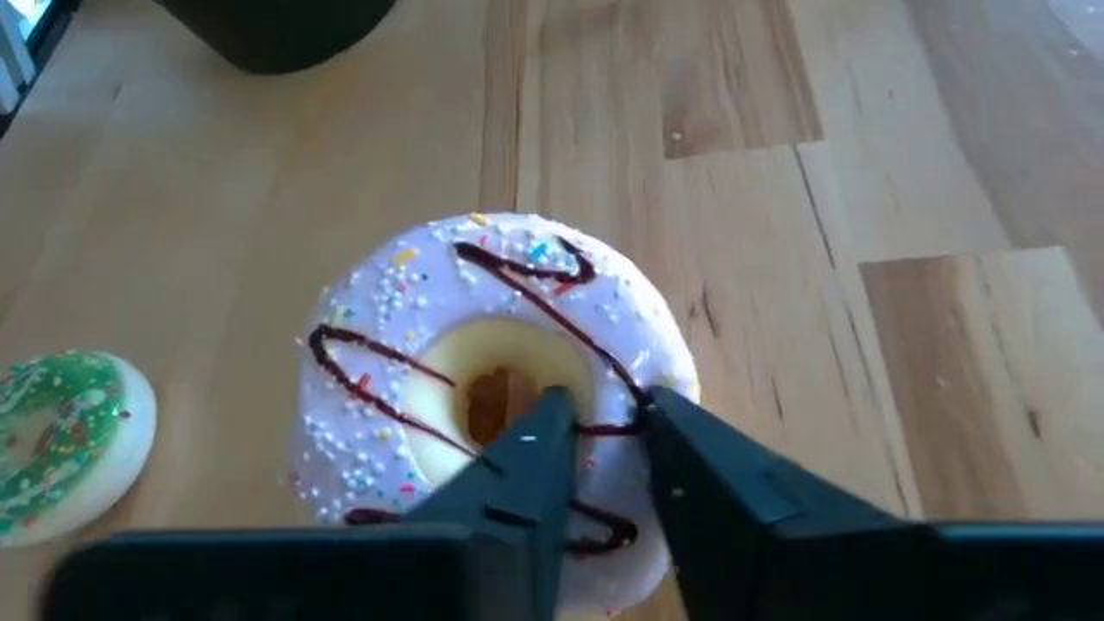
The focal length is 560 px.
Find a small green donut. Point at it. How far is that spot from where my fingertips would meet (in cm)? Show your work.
Where the fingertips would meet: at (616, 406), depth ≈ 10.9 cm
Small green donut: at (62, 430), depth ≈ 14.3 cm
Ahead = object depth − fingertip depth = 14.3 − 10.9 = 3.4 cm
Right of the fingertips ≈ -13.9 cm
Down from the fingertips ≈ 1.2 cm
Straight-line distance = √(ahead² + right² + down²) = √(3.4² + (-13.9)² + 1.2²) = 14.4 cm
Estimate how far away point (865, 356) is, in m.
0.126
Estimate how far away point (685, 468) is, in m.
0.080
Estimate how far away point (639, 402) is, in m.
0.100
